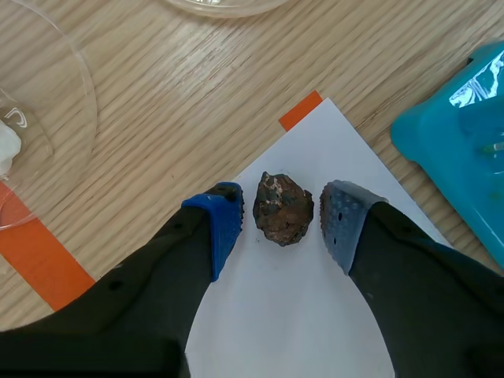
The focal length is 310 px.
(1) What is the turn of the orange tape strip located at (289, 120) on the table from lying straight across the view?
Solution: 41°.
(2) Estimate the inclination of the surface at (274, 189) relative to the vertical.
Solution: 60°.
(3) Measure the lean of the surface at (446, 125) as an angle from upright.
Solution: 87°.
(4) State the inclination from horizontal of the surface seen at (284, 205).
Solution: 12°.
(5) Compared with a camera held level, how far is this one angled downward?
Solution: 89°.
